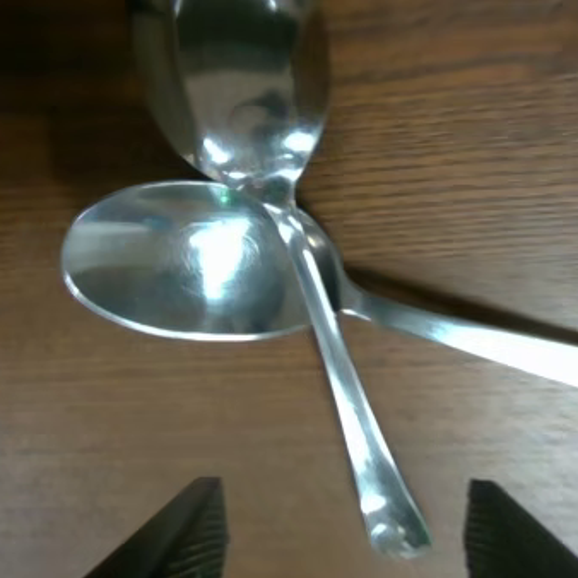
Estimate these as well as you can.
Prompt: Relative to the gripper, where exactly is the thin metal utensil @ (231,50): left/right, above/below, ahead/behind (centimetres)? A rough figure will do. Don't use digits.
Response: two centimetres to the left, seven centimetres up, five centimetres forward

